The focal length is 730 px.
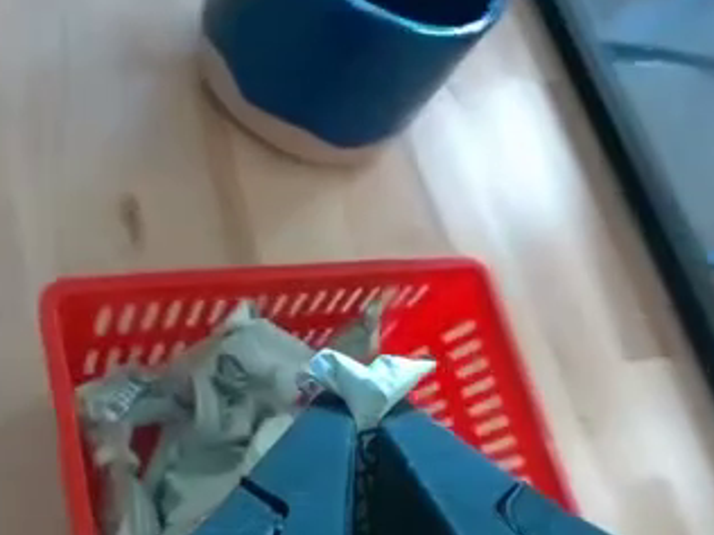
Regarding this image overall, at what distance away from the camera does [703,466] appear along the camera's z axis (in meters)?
0.35

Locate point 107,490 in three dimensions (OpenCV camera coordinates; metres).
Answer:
(-0.067, 0.060, 0.190)

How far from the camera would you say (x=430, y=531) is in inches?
2.80

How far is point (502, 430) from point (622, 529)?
4.05 inches

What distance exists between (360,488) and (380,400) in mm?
12

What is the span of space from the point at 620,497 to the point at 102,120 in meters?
0.27

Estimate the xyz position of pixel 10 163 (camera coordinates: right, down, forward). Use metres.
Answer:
(-0.124, -0.037, 0.257)

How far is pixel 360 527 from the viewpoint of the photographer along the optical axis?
98 millimetres

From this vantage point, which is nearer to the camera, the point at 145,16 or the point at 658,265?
the point at 145,16

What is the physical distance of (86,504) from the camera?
16.6cm

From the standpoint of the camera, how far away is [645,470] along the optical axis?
333 millimetres

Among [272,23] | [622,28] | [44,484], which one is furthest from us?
[622,28]

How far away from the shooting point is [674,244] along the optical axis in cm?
39.9

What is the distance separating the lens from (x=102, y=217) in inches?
10.41

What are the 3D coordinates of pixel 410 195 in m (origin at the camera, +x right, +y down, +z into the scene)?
(0.024, -0.033, 0.344)

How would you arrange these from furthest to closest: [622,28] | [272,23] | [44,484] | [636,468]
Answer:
[622,28] > [636,468] > [272,23] > [44,484]

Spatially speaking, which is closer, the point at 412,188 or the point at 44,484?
the point at 44,484

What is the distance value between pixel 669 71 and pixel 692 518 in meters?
2.05

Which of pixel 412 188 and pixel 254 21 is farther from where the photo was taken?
pixel 412 188

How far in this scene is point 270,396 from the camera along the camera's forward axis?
213 mm

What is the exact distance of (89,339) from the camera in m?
0.21

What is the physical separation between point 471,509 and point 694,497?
1.041 feet
